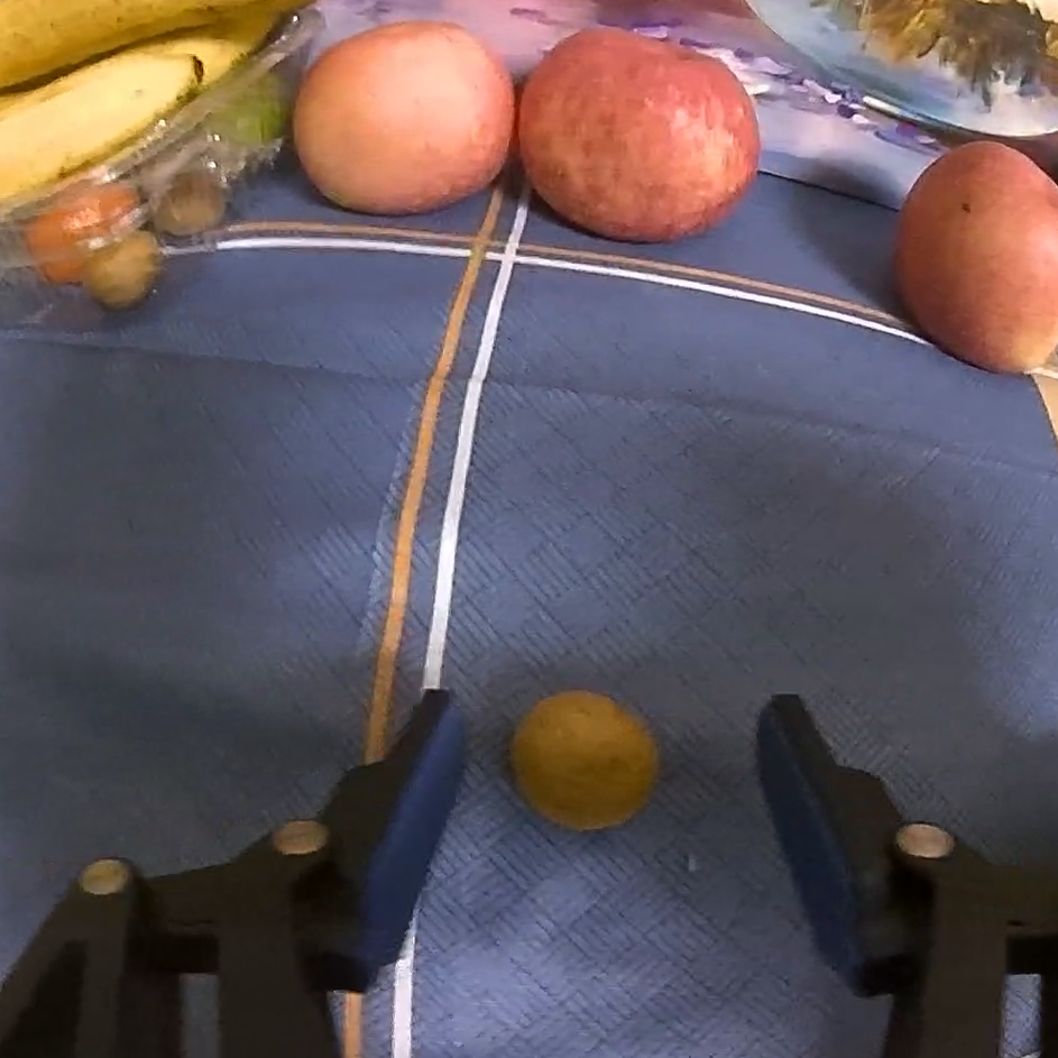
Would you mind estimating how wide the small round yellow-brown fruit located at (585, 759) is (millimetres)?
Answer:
Approximately 27 mm.
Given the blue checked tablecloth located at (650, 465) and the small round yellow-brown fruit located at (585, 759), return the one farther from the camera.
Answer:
The more distant is the blue checked tablecloth.
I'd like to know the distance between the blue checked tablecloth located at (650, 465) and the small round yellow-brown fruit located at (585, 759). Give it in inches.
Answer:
3.0 in or so.
